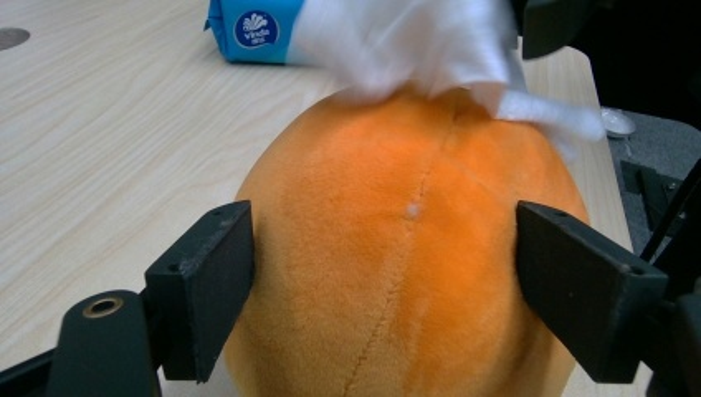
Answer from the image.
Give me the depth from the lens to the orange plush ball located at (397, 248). The camera is 93 mm from the orange plush ball located at (397, 248).
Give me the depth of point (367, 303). The camera is 77 mm from point (367, 303).
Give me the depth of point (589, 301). The camera is 69 mm from point (589, 301).
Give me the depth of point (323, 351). The camera is 78 mm from point (323, 351).
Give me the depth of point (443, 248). The camera is 90 mm from point (443, 248).
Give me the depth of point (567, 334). The camera is 74 mm from point (567, 334).
